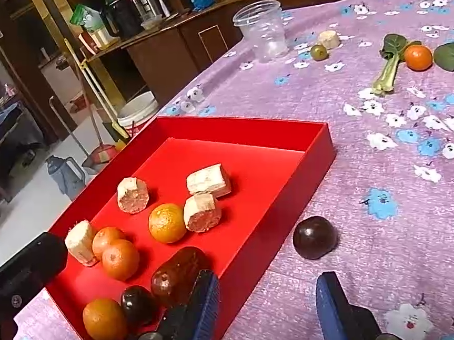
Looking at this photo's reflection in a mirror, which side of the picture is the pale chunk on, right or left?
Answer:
left
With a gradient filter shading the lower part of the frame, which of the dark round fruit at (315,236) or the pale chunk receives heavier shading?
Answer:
the dark round fruit
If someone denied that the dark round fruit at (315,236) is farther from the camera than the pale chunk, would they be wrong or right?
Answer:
right
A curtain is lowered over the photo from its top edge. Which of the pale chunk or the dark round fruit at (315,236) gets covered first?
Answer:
the pale chunk
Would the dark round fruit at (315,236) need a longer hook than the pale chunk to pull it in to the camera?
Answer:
no
